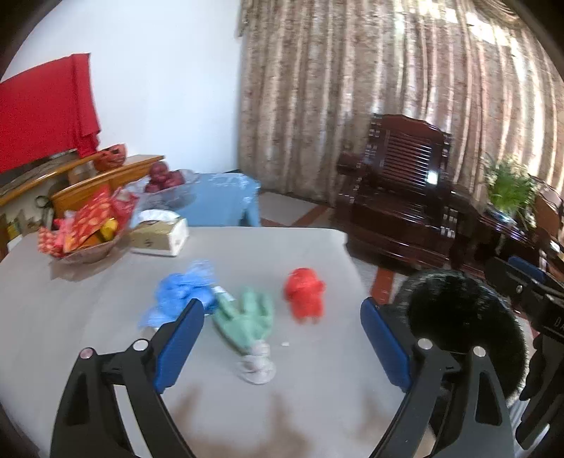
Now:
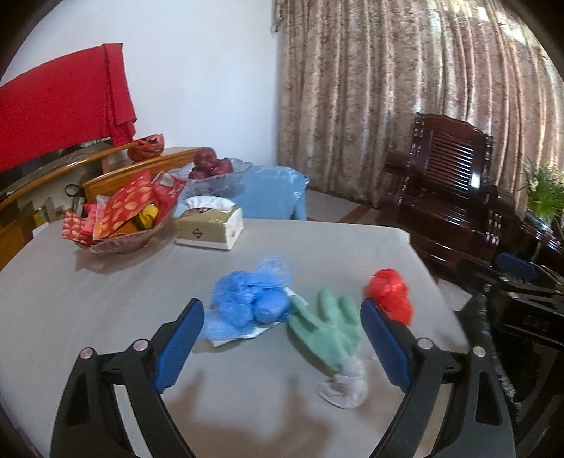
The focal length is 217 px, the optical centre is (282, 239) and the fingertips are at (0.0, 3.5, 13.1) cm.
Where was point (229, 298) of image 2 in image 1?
[165, 295]
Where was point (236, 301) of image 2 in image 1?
[170, 297]
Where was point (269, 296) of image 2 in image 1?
[197, 292]
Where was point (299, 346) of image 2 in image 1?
[219, 333]
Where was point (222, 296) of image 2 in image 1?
[161, 293]
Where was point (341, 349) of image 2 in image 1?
[249, 334]
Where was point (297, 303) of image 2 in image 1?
[220, 298]
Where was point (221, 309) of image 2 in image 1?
[160, 304]
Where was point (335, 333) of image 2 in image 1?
[246, 321]
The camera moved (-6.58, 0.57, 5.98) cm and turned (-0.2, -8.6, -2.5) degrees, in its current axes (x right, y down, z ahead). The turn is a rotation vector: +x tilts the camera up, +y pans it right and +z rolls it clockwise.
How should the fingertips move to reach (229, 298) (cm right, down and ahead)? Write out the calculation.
In image 1: (165, 295)
Lens distortion: too large to triangulate
Estimated depth ≈ 22.8 cm
Right of the camera ≈ -5.8 cm
Down from the camera ≈ 6.5 cm
From the fingertips = (right, down, depth) - fingertips = (-5.8, 6.5, 22.8) - (0.0, 3.5, 13.1) = (-5.8, 3.0, 9.7) cm
Would closing now pinch that exact spot? no
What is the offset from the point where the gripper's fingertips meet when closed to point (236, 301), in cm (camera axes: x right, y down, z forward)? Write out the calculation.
In image 1: (170, 297)
Lens distortion: too large to triangulate
Estimated depth ≈ 22.6 cm
Right of the camera ≈ -5.0 cm
Down from the camera ≈ 6.7 cm
From the fingertips = (right, down, depth) - fingertips = (-5.0, 6.7, 22.6) - (0.0, 3.5, 13.1) = (-5.0, 3.2, 9.5) cm
Would closing now pinch that exact spot? no
